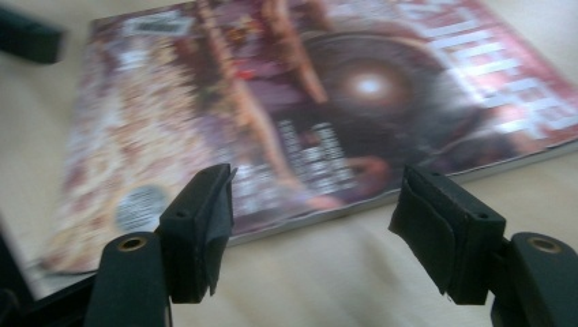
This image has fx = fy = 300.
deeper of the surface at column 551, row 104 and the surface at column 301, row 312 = surface at column 551, row 104
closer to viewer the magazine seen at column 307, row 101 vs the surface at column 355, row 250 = surface at column 355, row 250
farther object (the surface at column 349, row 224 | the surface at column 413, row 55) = surface at column 413, row 55
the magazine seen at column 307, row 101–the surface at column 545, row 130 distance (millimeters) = 119
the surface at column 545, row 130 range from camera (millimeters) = 145
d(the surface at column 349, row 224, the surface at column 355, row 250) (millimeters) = 11
